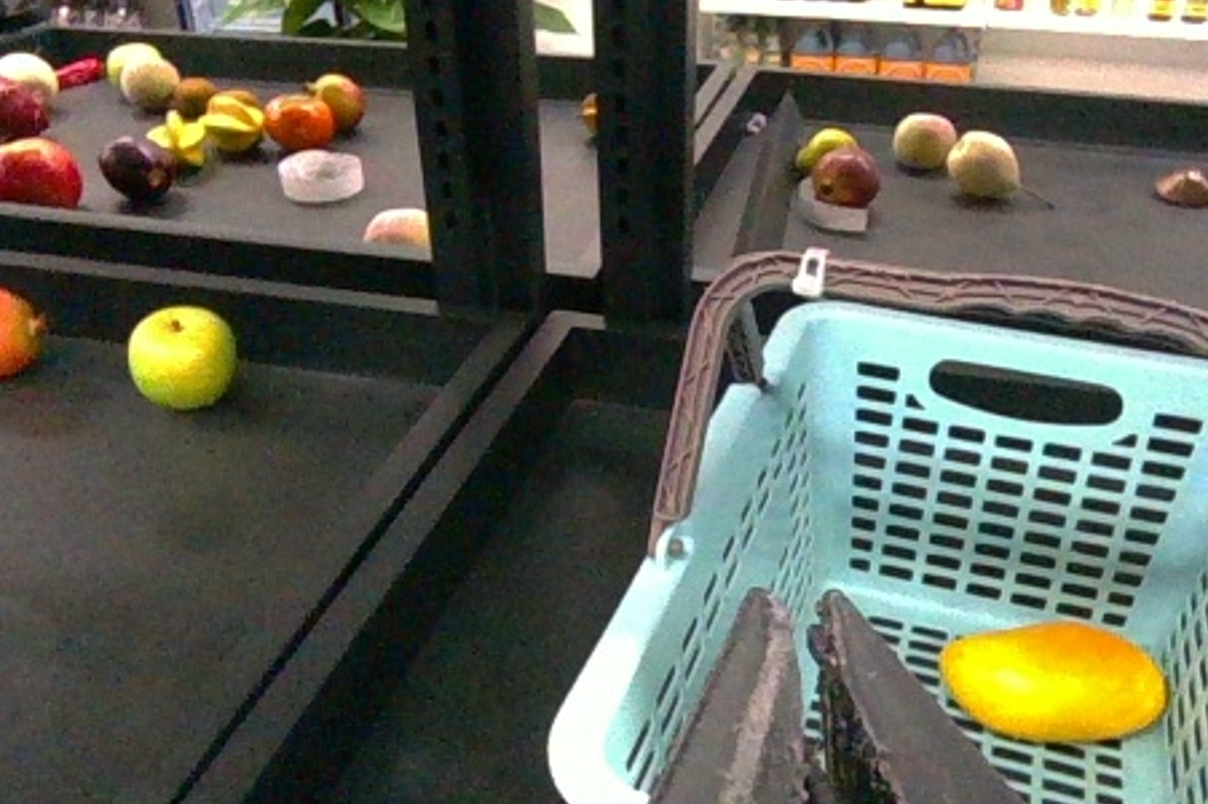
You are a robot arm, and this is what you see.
1. How wide is the small yellow oval fruit at <1059, 679>, for grasping purposes? A rough figure will do.
6 centimeters
2. Sanity check: how long is the small yellow oval fruit at <1059, 679> really? A rough figure will do.
12 centimeters
